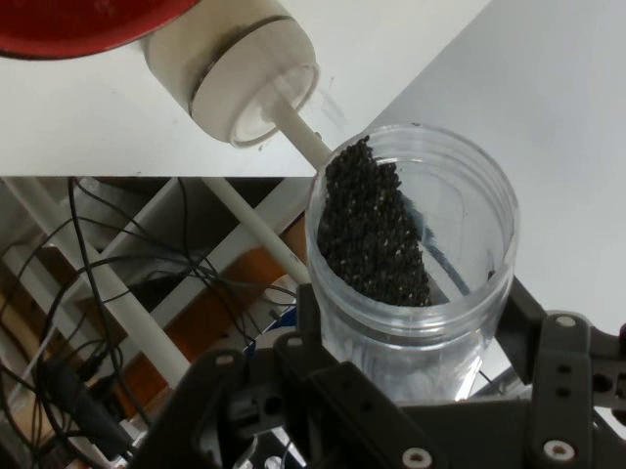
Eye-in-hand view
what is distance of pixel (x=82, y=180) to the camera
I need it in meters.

1.548 meters

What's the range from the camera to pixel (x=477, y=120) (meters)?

1.116 meters

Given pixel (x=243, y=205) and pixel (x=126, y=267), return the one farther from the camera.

pixel (x=126, y=267)

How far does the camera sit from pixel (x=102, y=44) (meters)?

0.228 meters

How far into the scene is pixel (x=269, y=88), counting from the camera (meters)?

0.317 meters

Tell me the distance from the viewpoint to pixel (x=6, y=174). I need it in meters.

0.352 meters

